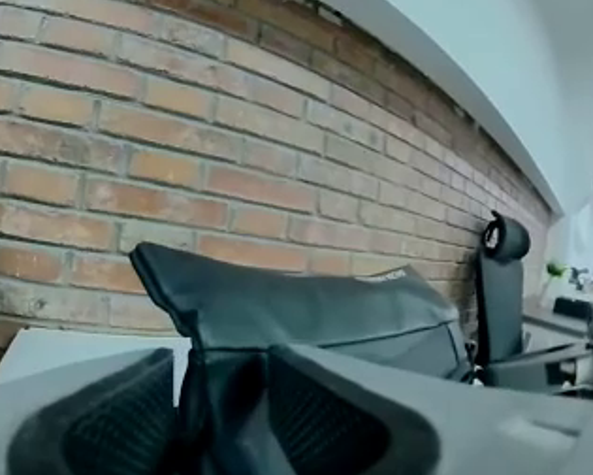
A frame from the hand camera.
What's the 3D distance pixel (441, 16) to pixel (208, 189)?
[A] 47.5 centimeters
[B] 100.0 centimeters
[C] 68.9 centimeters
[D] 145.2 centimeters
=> C
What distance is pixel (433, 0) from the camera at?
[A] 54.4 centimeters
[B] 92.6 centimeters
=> A
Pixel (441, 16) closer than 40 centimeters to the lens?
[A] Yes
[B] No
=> B
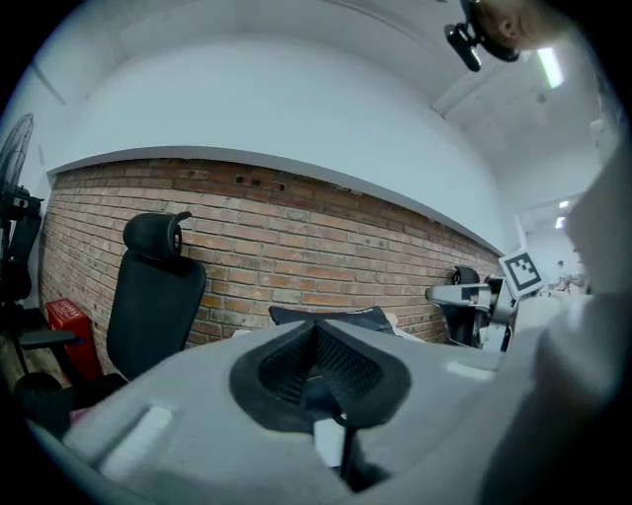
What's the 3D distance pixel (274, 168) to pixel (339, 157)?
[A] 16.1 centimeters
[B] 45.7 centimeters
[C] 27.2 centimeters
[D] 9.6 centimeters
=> C
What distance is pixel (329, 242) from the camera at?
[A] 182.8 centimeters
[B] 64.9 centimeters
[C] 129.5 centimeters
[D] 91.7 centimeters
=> B
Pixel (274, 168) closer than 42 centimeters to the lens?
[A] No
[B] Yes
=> A
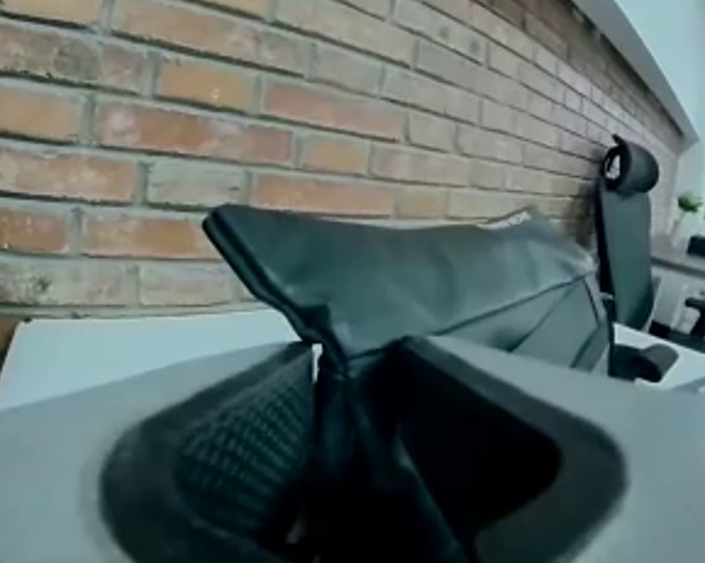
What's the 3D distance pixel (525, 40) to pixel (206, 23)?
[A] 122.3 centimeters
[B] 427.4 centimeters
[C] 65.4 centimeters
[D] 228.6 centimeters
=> C
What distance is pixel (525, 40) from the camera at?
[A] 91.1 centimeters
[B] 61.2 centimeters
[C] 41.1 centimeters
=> B
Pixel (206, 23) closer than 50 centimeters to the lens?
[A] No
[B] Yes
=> B
